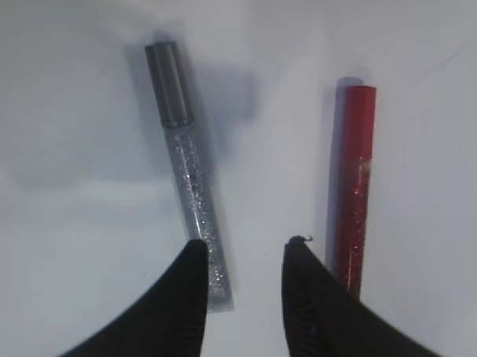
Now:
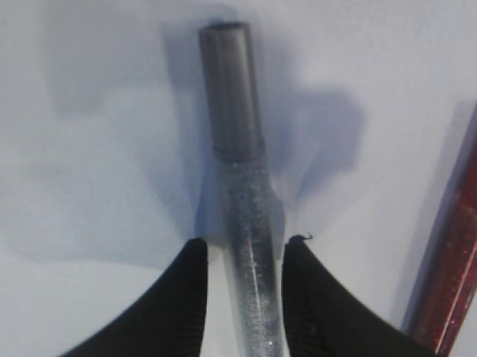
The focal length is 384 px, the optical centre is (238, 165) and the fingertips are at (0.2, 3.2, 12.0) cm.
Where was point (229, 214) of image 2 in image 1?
[175, 168]
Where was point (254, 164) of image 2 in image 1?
[187, 127]
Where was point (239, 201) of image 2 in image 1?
[178, 154]
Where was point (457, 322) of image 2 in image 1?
[358, 249]
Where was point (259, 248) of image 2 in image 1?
[198, 190]
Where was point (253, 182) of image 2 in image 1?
[187, 140]
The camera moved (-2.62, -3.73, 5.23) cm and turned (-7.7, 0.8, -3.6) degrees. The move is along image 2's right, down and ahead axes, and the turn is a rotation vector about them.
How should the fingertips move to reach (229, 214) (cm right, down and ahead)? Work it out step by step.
In image 1: (175, 168)
Lens distortion: small
Without the rotation = (175, 168) rotated by (7.7, -0.8, 3.6) degrees = (170, 112)
Parallax in y = 112 - 214 = -102 px
Pixels from centre = 112 - 165 = -53 px
Depth = (focal length × move down - pixels from centre × move ahead) / parallax = (384 × (-3.73) - (-53) × 5.23) / (-102) = (-1432.32 - (-277.19)) / (-102) = -1155.13 / (-102) = 11.3 cm
Right of the camera = (x - centre x) × depth / focal length = (229 - 238) × 11.3 / 384 = -0.3 cm
Down from the camera = (y - centre y) × depth / focal length = (214 - 165) × 11.3 / 384 = 1.4 cm
Offset = (right, down, depth) - fingertips = (-0.3, 1.4, 11.3) - (0.2, 3.2, 12.0) = (-0.5, -1.8, -0.7) cm
Is that point where the fingertips would close? no
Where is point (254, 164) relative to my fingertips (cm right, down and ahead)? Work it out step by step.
In image 1: (187, 127)
Lens distortion: small
Without the rotation = (187, 127) rotated by (7.7, -0.8, 3.6) degrees = (184, 70)
Parallax in y = 70 - 164 = -94 px
Pixels from centre = 70 - 165 = -95 px
Depth = (focal length × move down - pixels from centre × move ahead) / parallax = (384 × (-3.73) - (-95) × 5.23) / (-94) = (-1432.32 - (-496.85)) / (-94) = -935.47 / (-94) = 10.0 cm
Right of the camera = (x - centre x) × depth / focal length = (254 - 238) × 10.0 / 384 = 0.4 cm
Down from the camera = (y - centre y) × depth / focal length = (164 - 165) × 10.0 / 384 = 0.0 cm
Offset = (right, down, depth) - fingertips = (0.4, 0.0, 10.0) - (0.2, 3.2, 12.0) = (0.2, -3.2, -2.0) cm
Is that point where the fingertips would close? no
